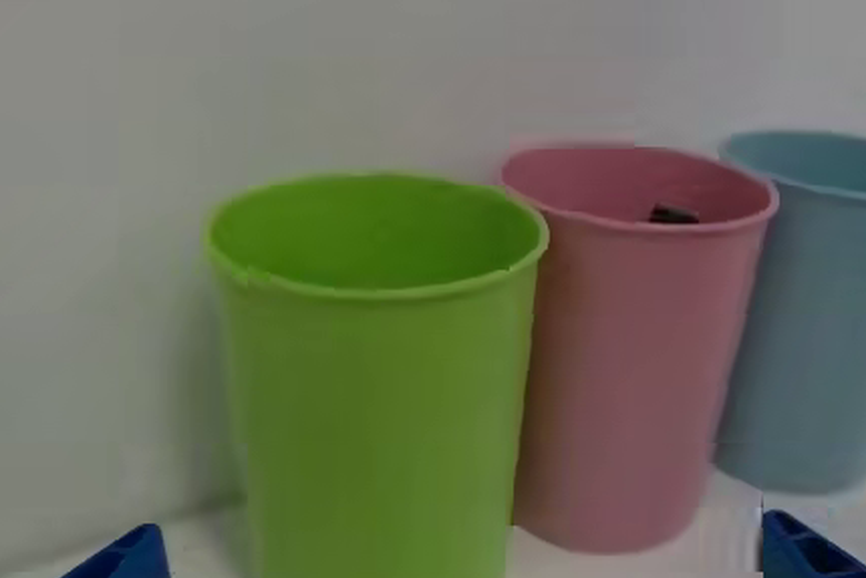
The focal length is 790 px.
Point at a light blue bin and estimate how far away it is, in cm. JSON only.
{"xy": [854, 258], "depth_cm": 49.1}
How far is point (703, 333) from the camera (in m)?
0.446
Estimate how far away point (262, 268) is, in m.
0.430
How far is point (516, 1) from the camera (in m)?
0.481
